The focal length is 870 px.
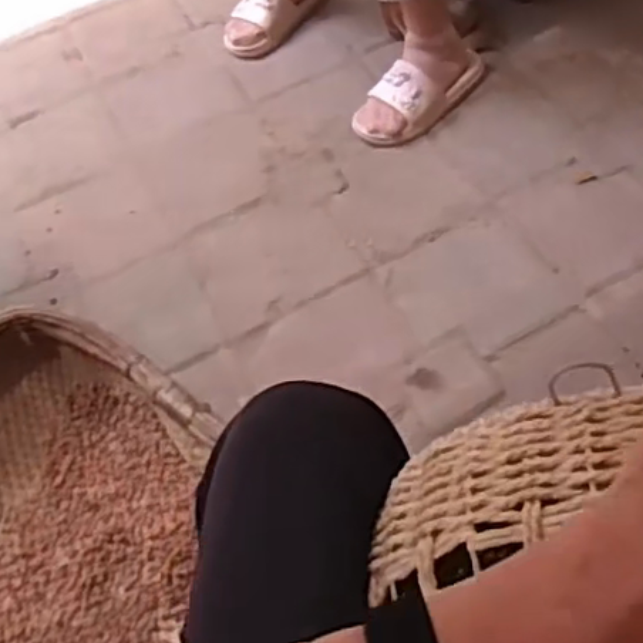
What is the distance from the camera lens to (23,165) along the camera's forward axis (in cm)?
147.5

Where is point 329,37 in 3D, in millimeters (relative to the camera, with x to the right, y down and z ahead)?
(14, -519, 1529)

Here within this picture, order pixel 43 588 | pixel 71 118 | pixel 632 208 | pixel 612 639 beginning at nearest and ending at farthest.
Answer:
pixel 612 639, pixel 43 588, pixel 632 208, pixel 71 118

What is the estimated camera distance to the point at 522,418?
1.392ft

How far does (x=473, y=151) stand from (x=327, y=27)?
42.0cm

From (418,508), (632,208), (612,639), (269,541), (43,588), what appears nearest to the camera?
(612,639)

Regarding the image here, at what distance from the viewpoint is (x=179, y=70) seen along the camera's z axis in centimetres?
154.6

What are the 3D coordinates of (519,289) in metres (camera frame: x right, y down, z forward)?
(0.267, -0.046, 1.156)

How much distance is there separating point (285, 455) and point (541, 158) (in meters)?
0.887

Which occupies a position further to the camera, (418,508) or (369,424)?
(369,424)

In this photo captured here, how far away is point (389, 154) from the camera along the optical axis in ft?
4.390

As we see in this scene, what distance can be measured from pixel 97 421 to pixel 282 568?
60.2 cm

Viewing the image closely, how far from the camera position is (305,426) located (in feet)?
1.838

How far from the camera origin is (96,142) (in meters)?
1.475

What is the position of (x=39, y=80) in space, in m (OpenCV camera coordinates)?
(-0.514, -0.447, 1.596)

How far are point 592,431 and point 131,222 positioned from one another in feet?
3.433

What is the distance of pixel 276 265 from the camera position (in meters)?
1.285

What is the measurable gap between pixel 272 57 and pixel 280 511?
1.144 m

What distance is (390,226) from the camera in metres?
1.246

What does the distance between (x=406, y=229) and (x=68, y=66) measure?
772 millimetres

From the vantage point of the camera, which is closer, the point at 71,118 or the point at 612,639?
the point at 612,639

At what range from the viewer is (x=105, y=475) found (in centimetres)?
106.3

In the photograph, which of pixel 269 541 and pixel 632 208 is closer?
pixel 269 541
